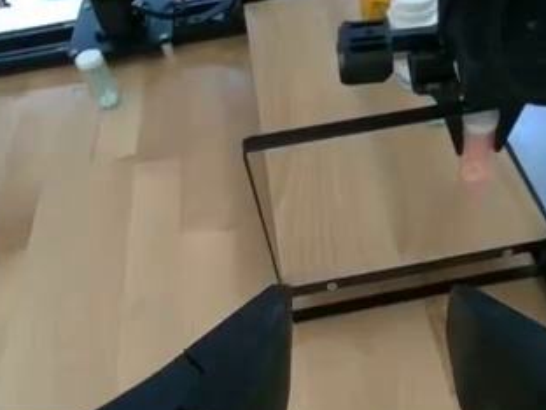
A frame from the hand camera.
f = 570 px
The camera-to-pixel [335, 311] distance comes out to 43.1 cm.
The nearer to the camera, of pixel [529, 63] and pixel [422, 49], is pixel [529, 63].
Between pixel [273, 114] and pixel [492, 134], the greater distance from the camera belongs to pixel [273, 114].
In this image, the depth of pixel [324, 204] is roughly 44.6 cm.
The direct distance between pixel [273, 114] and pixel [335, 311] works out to 19.9 cm.
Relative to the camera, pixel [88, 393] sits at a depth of 42.1 cm.
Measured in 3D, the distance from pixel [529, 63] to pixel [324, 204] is 20.2 cm.
